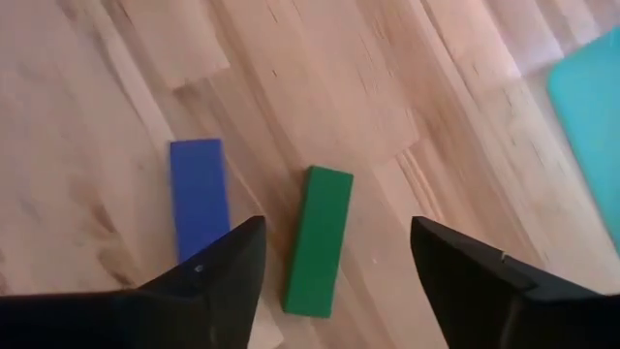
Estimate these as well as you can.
> For someone standing across from the camera and looking straight back at it, is the green block near (x=318, y=240) to the right or left of the blue block near (x=199, y=199)? Answer in JSON.
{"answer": "left"}
> Relative to the blue block near (x=199, y=199), does the gripper go away from or toward it when sliding slightly left in the camera's view? Answer in JSON.
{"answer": "toward"}
